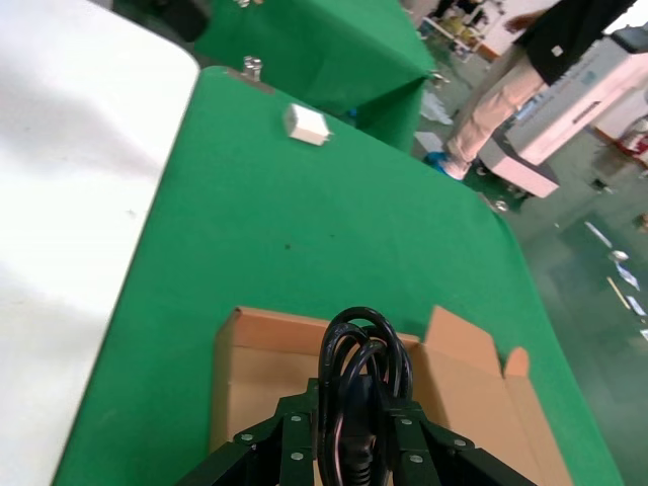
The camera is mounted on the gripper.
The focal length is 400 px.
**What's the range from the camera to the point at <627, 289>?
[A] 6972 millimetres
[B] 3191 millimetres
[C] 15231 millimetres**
B

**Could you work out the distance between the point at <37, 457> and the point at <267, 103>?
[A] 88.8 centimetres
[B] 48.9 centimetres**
B

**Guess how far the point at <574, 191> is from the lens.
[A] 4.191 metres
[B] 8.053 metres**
A

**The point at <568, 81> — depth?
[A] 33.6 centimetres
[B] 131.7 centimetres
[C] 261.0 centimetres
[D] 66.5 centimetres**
C

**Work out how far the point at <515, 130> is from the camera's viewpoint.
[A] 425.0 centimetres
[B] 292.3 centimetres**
B

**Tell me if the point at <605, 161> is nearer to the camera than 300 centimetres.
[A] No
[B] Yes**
A

